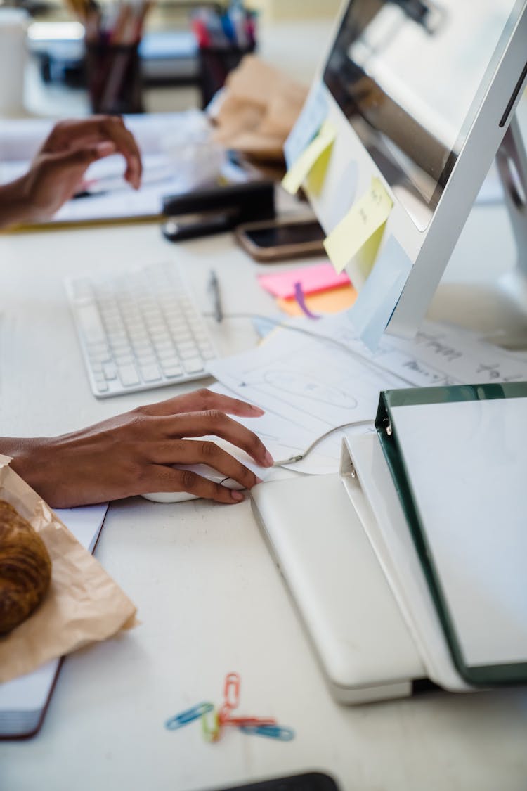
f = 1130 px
1. Which is farther from the spot the photo was taken from, the white keyboard or the white computer mouse at [211, 473]?
Options: the white keyboard | the white computer mouse
the white keyboard
2. What's the range from the camera to the black stapler?
Options: 1.0 meters | 0.4 meters | 1.6 meters | 0.7 meters
1.6 meters
3. How far does the black stapler at [216, 209] sit from the white keyboard at [140, 330]?
Options: 1.0 meters | 0.6 meters | 0.3 meters
0.3 meters
